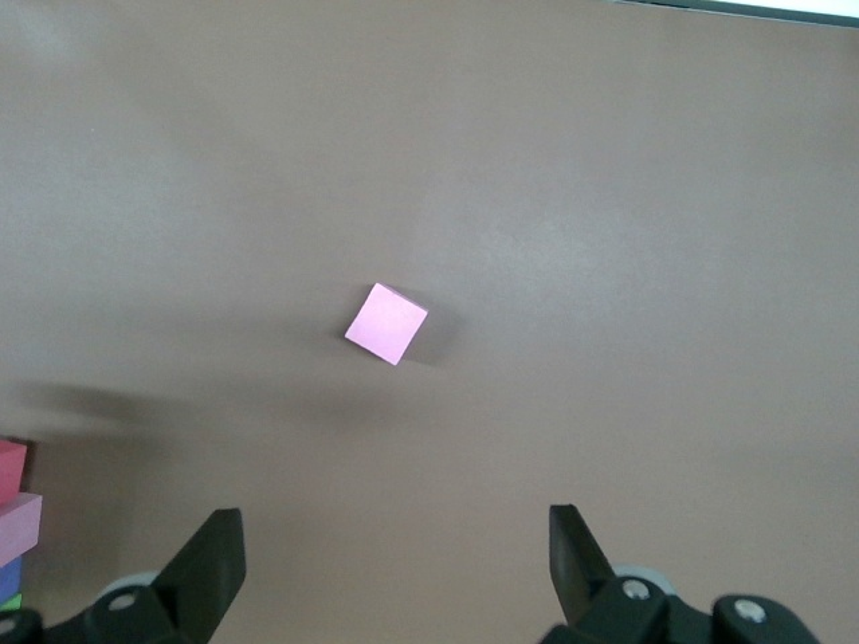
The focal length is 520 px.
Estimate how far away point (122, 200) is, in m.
0.57
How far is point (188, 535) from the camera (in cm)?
60.0
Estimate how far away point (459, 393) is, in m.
0.58
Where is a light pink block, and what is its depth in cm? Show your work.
Pixel: (389, 321)
Endpoints: (371, 350), (402, 297)
Size in the image = √((402 − 371)² + (350 − 297)²) = 61 px
Actual size ≈ 6.1 cm
Distance from the camera = focal length × actual size ÷ size in the image = 520 × 6.1 ÷ 61 = 52.0 cm
